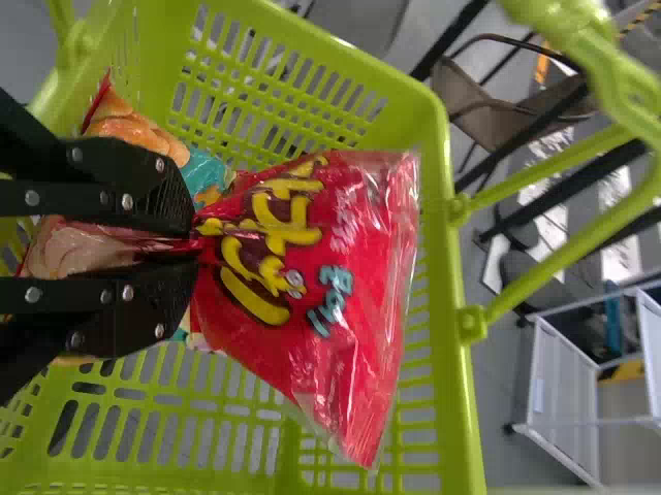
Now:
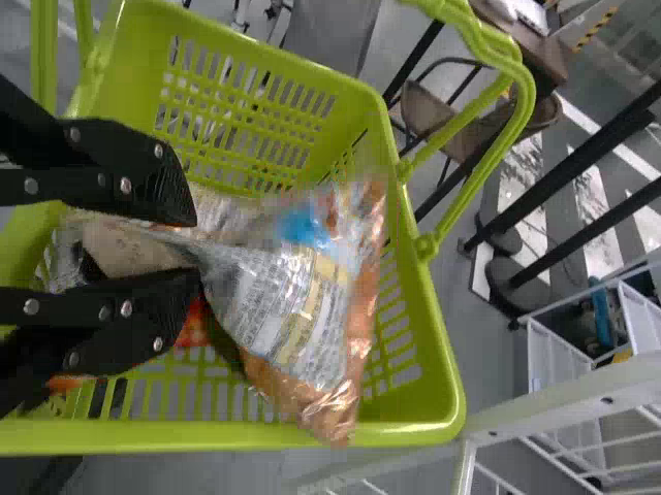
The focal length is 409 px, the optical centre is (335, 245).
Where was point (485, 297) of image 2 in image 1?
[496, 291]
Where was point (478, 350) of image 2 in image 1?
[483, 344]
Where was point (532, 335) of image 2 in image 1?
[540, 335]
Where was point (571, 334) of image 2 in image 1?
[579, 336]
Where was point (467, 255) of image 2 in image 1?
[482, 246]
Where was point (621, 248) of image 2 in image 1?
[640, 253]
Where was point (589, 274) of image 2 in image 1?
[605, 277]
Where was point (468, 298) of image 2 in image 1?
[478, 291]
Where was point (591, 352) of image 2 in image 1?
[597, 356]
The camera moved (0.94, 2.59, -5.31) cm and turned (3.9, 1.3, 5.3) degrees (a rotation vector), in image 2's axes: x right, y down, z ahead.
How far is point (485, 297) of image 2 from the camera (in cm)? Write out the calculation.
In image 1: (496, 291)
Lens distortion: small
Corrected for the turn = (496, 291) rotated by (-3.9, -1.3, -5.3) degrees = (492, 304)
Shift in x = 492 − 485 = 7 px, too small to triangulate
Depth by eye ≈ 195.1 cm
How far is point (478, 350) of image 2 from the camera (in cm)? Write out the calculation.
In image 1: (483, 344)
Lens distortion: small
Corrected for the turn = (483, 344) rotated by (-3.9, -1.3, -5.3) degrees = (485, 359)
Shift in y = 359 − 350 = 9 px, too small to triangulate
Depth by eye ≈ 173.4 cm
